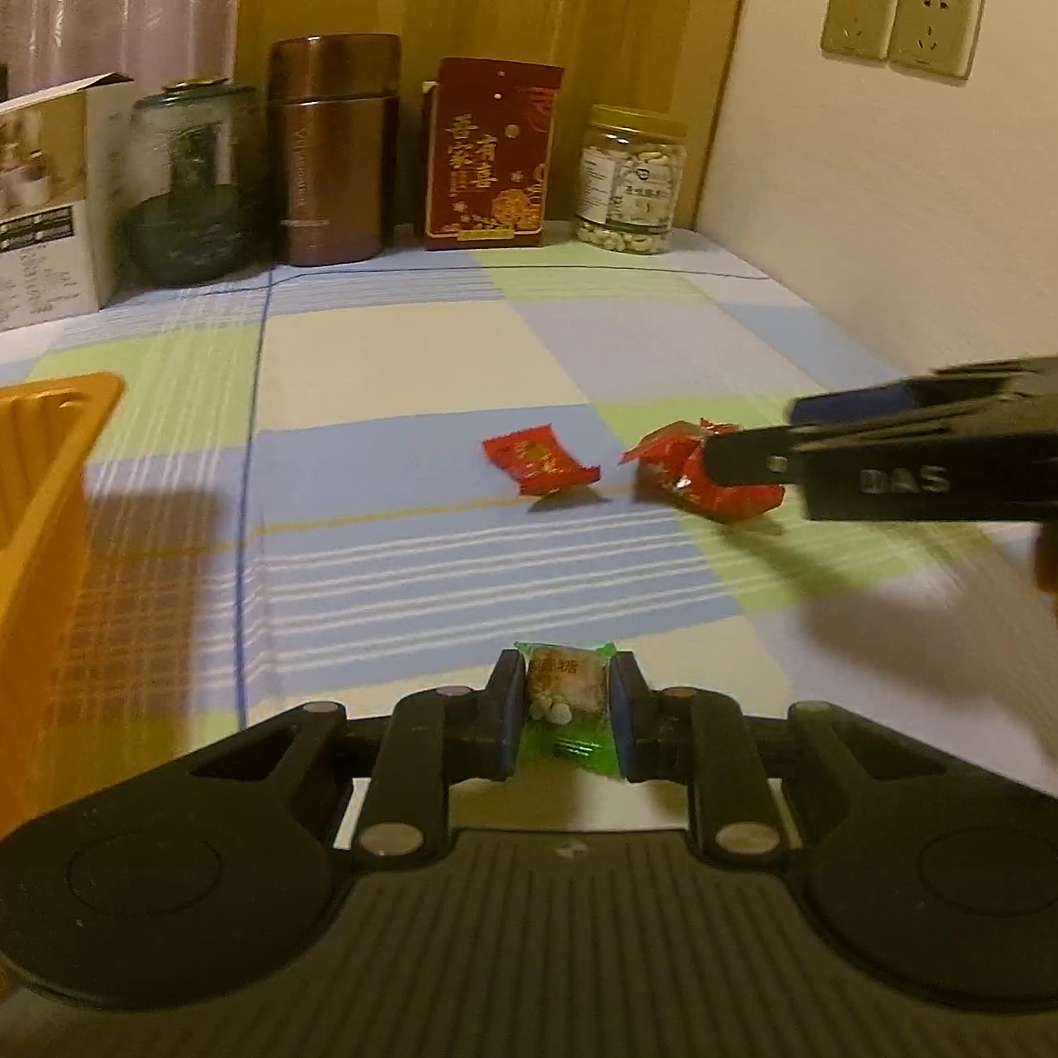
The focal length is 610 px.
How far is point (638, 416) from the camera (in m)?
0.31
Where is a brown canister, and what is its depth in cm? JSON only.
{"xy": [334, 90], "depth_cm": 35.4}
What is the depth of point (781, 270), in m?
0.55
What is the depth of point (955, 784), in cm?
6.1
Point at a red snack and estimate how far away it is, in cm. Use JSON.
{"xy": [534, 458], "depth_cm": 24.6}
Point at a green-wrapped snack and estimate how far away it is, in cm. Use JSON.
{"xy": [566, 723], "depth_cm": 13.7}
